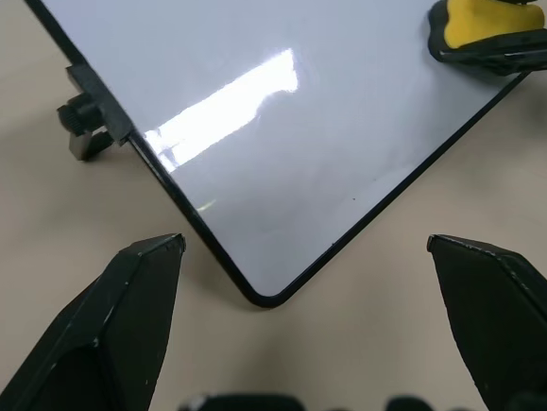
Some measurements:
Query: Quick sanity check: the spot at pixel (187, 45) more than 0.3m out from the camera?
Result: No.
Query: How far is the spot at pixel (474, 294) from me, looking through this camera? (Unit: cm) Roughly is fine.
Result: 8cm.
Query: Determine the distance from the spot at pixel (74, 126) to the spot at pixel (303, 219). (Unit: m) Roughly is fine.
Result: 0.10m.
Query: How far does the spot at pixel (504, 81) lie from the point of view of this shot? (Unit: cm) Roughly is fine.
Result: 24cm.
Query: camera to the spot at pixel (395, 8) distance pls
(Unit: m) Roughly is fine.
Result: 0.21m.
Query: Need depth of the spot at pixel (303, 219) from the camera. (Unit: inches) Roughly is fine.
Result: 7in.
